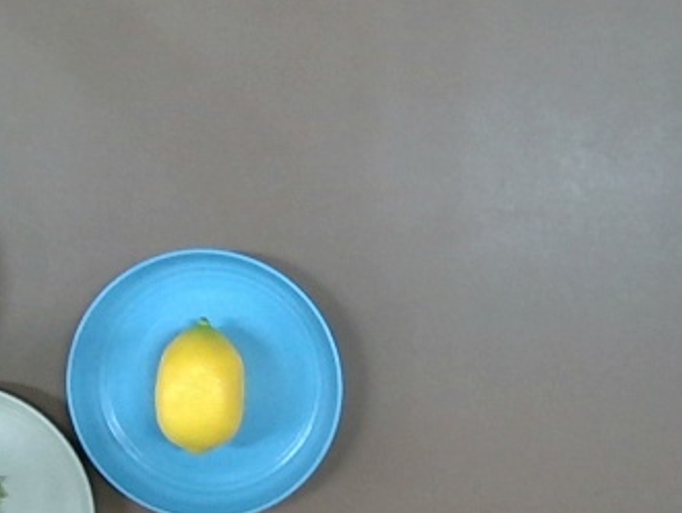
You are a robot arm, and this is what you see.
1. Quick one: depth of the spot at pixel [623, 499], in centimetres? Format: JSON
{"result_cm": 58.8}
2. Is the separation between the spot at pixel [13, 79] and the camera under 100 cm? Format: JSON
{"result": true}
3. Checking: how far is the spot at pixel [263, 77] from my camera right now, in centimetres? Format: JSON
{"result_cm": 59.7}
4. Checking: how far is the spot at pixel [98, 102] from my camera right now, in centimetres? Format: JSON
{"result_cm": 60.4}
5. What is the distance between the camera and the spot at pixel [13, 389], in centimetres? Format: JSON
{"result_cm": 61.2}
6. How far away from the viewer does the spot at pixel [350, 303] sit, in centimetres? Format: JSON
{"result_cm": 59.8}
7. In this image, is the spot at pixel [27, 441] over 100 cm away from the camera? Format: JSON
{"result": false}
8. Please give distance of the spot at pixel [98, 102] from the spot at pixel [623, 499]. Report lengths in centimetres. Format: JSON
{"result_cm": 49.3}
